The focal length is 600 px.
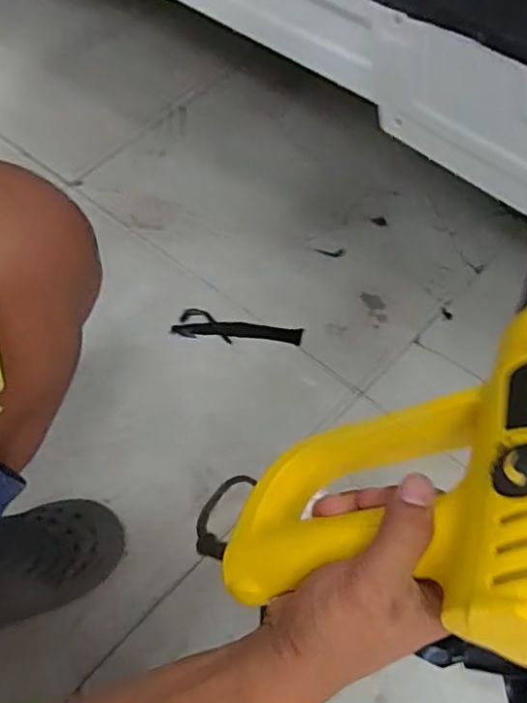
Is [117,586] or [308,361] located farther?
[308,361]

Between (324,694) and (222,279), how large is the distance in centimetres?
72.6

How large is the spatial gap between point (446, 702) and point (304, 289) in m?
0.59

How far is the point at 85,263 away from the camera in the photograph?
48.2 centimetres

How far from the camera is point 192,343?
88.2 cm

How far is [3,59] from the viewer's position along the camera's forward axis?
1351mm

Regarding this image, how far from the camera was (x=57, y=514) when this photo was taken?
0.71m

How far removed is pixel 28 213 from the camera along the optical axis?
1.465ft

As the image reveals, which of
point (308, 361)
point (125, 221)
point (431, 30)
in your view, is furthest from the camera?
point (125, 221)

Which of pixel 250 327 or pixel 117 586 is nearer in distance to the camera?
pixel 117 586

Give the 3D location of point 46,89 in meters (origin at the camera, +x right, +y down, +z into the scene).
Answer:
(-0.363, -0.433, 1.280)

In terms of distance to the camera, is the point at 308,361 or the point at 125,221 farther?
the point at 125,221

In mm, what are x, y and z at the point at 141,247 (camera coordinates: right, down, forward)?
(-169, -137, 992)

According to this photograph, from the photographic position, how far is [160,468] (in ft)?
2.55

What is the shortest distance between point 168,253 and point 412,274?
0.36 m

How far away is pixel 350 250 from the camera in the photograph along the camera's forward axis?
94.1 cm

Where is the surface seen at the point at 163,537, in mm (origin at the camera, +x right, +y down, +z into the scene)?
(-117, 227, 716)

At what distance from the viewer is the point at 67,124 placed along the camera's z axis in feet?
3.94

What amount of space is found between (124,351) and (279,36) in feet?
1.40

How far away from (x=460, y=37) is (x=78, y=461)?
2.022 feet

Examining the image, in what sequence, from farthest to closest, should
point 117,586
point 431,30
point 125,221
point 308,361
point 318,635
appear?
point 125,221 → point 308,361 → point 117,586 → point 431,30 → point 318,635

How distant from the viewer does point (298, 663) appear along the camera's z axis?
0.25m

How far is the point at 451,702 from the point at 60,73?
124.9 centimetres
